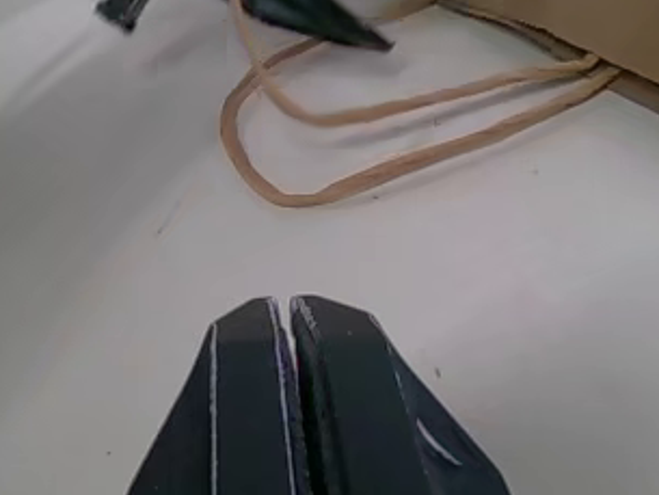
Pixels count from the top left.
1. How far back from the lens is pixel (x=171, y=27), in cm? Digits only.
30.4
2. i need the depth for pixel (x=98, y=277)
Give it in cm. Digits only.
22.4
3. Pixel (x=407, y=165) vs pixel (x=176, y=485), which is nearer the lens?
pixel (x=176, y=485)
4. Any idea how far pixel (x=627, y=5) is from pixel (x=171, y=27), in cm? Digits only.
15.0
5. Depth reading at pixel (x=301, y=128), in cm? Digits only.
24.9
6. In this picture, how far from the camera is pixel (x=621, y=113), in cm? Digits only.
23.0
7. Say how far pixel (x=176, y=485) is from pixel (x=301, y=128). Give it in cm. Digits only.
19.0
